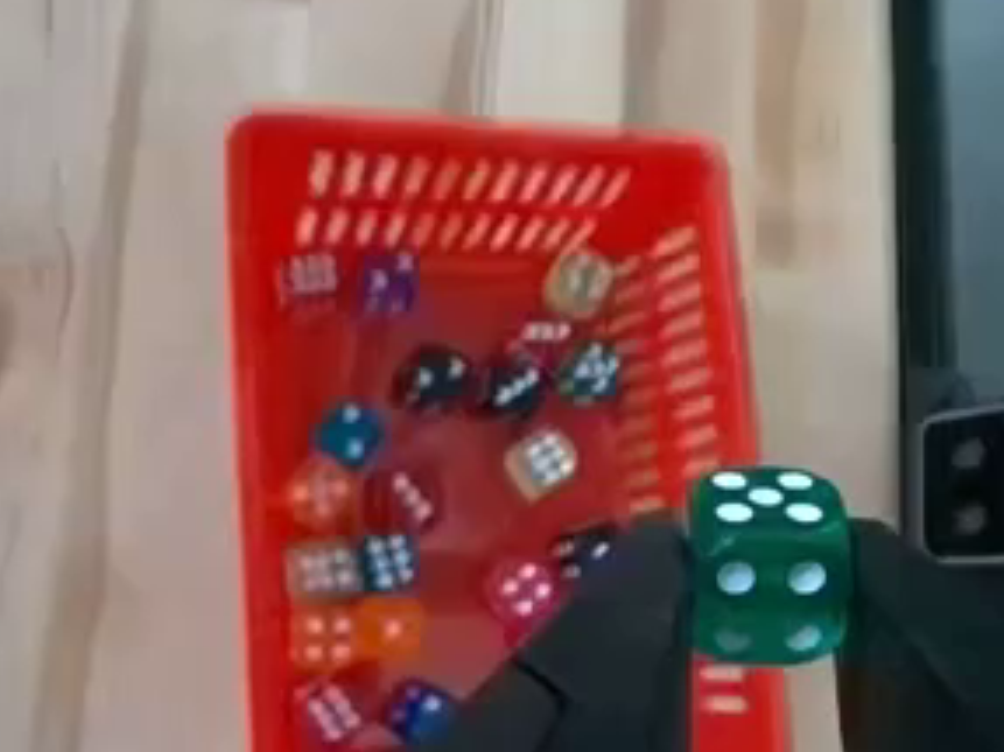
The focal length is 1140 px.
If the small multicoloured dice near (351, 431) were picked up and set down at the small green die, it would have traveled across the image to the right.
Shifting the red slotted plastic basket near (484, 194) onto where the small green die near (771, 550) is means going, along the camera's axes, 5 cm right, 6 cm down and 17 cm back.
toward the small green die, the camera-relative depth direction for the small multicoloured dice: closer
